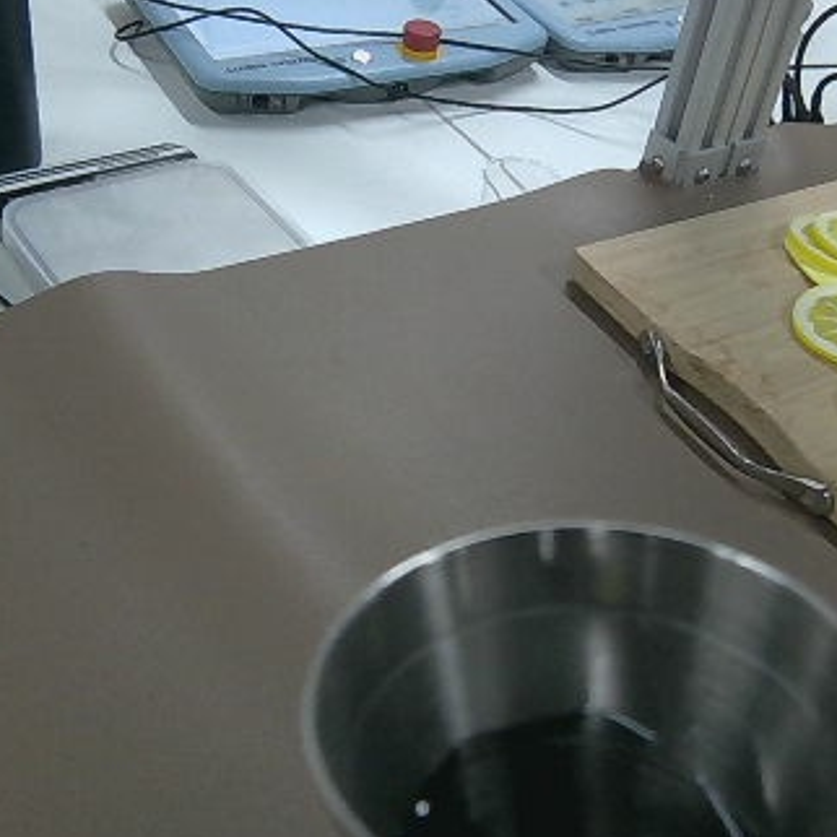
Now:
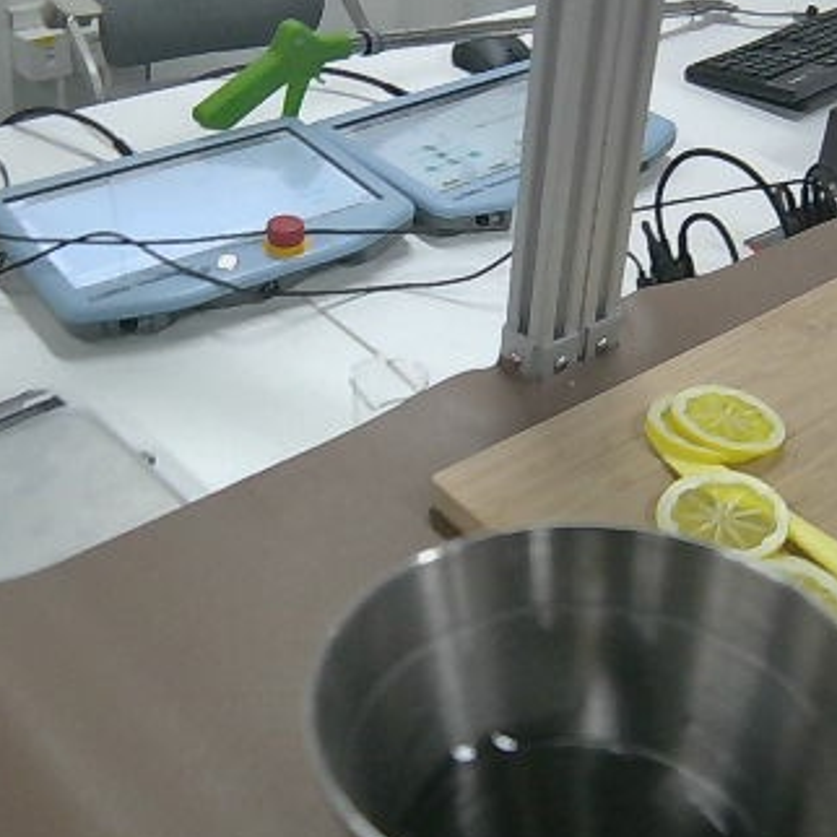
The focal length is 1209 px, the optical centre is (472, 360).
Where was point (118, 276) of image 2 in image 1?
[255, 54]
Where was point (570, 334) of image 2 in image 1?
[717, 146]
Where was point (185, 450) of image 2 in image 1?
[310, 222]
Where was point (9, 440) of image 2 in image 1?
[147, 180]
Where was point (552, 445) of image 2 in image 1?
[693, 240]
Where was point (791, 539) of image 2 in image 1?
out of view
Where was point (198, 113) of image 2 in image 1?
out of view
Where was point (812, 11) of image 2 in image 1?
out of view
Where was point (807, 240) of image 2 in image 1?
out of view
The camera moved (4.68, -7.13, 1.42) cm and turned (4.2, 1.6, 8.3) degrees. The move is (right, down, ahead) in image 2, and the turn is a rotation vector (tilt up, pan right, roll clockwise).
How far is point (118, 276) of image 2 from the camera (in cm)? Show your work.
In image 1: (255, 54)
Lens distortion: small
Without the rotation = (255, 54) rotated by (-4.2, -1.6, -8.3) degrees = (188, 181)
Parallax in y = 181 - 276 = -95 px
Pixels from centre = 181 - 360 = -179 px
Depth = (focal length * move down - pixels from centre * move ahead) / parallax = (1209 * (-7.13) - (-179) * 1.42) / (-95) = (-8620.17 - (-254.18)) / (-95) = -8365.99 / (-95) = 88.1 cm
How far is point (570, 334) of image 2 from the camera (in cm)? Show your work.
In image 1: (717, 146)
Lens distortion: small
Without the rotation = (717, 146) rotated by (-4.2, -1.6, -8.3) degrees = (653, 207)
Parallax in y = 207 - 334 = -127 px
Pixels from centre = 207 - 360 = -153 px
Depth = (focal length * move down - pixels from centre * move ahead) / parallax = (1209 * (-7.13) - (-153) * 1.42) / (-127) = (-8620.17 - (-217.26)) / (-127) = -8402.91 / (-127) = 66.2 cm
